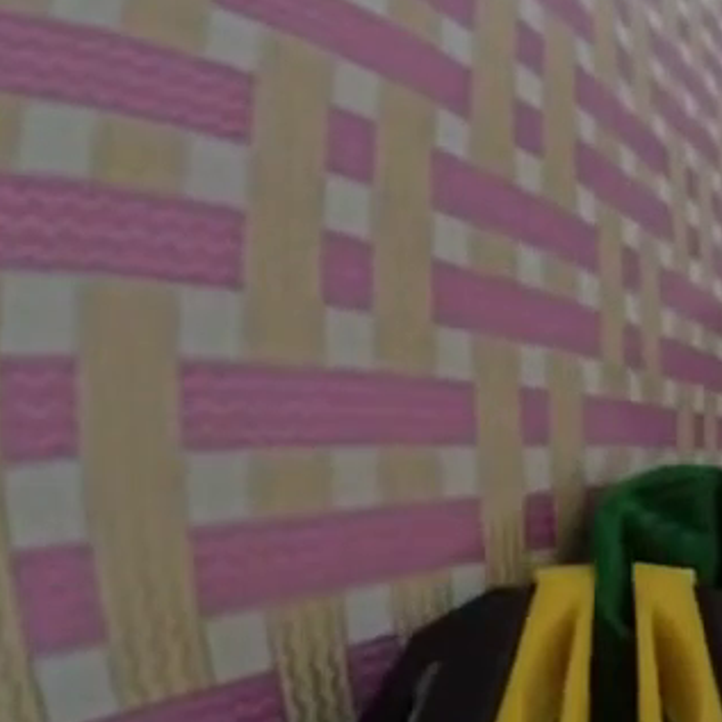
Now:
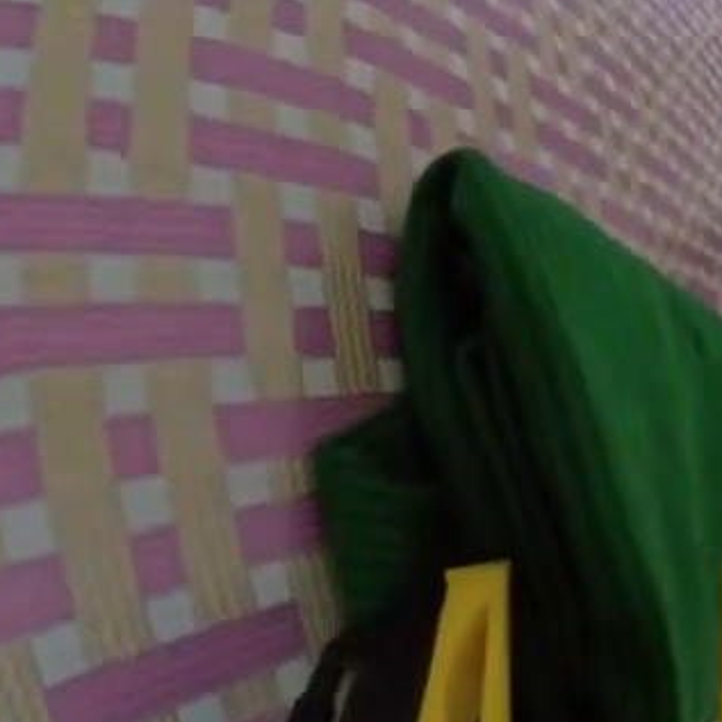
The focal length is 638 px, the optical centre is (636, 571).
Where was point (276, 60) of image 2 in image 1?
[492, 178]
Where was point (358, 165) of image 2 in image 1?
[566, 317]
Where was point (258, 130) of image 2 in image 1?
[473, 277]
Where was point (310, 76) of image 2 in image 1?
[525, 201]
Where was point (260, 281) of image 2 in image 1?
[473, 478]
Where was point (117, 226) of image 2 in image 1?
[317, 419]
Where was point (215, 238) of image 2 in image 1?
[428, 427]
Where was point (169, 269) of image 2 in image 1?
[379, 475]
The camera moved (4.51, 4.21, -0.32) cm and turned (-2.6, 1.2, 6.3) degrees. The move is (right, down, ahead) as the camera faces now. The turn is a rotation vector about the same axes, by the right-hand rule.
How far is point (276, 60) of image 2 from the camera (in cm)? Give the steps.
Match in image 1: (492, 178)
Lens distortion: too large to triangulate
Estimated depth: about 10.5 cm
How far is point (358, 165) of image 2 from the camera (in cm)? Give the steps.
Match in image 1: (566, 317)
Lens distortion: too large to triangulate
Estimated depth: about 13.2 cm
